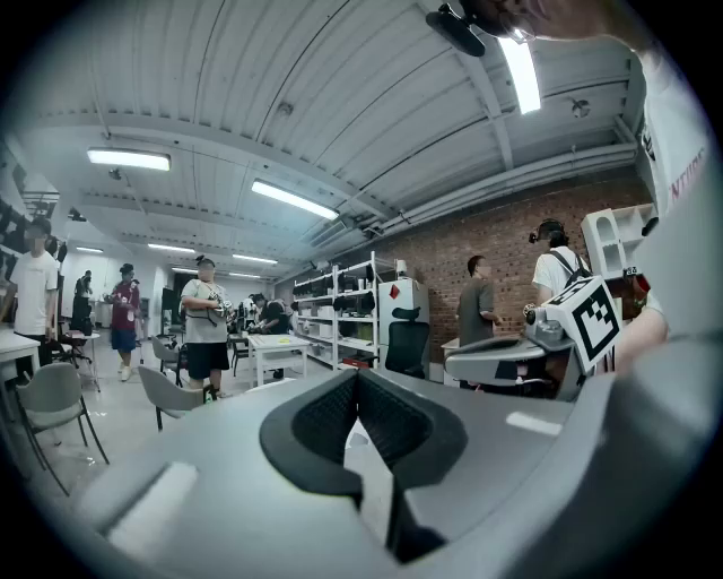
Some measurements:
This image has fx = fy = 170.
The actual distance between the point at 426,146 and the point at 214,297 is close to 2.84 meters.
The camera's distance to the point at 214,297 comes out to 1.44 meters.
The distance of the point at 424,141 from the point at 353,256 is about 2.71 meters.
The estimated depth of the point at 404,143 from the camera is 1.57 meters.
Taking the point at 424,141 as the reference, the point at 353,256 is farther away by 2.38 meters.
The point at 398,199 sits 2.64 meters from the camera.
Seen from the camera, the point at 426,146 lies at a depth of 1.54 meters.
